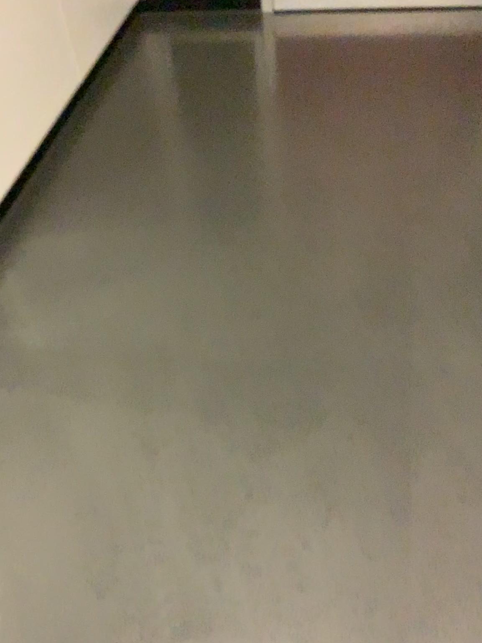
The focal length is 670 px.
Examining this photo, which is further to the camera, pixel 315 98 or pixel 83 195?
pixel 315 98

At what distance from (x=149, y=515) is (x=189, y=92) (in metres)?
1.66

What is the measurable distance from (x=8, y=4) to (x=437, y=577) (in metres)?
1.87

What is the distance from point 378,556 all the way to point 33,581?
629mm

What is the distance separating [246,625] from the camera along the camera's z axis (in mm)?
1167

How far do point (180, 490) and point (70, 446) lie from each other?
27cm

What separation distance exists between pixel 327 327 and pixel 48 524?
75cm

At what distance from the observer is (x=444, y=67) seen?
7.94ft

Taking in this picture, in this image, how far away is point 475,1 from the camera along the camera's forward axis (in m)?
2.66

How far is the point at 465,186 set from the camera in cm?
193

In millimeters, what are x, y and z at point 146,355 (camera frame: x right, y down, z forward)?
(-225, 80, 1596)

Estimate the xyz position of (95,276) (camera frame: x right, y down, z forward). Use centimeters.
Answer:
(-39, -12, 179)

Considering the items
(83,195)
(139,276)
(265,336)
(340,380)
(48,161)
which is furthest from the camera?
(48,161)

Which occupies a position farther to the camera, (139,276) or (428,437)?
(139,276)

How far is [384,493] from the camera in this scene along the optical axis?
1.31 m

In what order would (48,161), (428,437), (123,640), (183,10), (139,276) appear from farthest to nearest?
(183,10) → (48,161) → (139,276) → (428,437) → (123,640)

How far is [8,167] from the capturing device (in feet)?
6.66

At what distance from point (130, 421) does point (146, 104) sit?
1374mm

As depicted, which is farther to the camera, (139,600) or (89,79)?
(89,79)

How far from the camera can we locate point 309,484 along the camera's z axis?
1.34 metres

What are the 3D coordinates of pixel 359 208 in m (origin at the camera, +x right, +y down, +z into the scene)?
(0.33, -0.32, 1.90)

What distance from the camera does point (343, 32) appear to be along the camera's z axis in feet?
8.85

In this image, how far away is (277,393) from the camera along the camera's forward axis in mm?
1489
